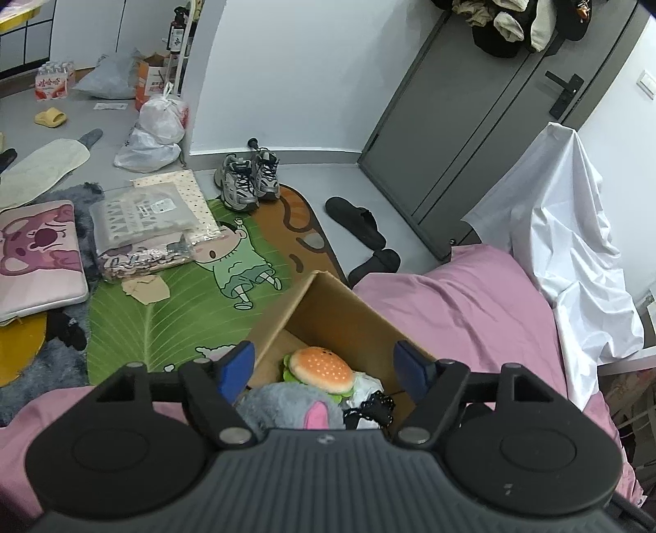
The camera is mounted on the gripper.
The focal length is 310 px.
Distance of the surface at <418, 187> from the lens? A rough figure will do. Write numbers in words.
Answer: One hundred thirty-one centimetres.
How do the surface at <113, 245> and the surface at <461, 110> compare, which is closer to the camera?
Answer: The surface at <113, 245>.
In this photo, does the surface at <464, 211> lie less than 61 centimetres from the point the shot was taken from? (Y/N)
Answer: N.
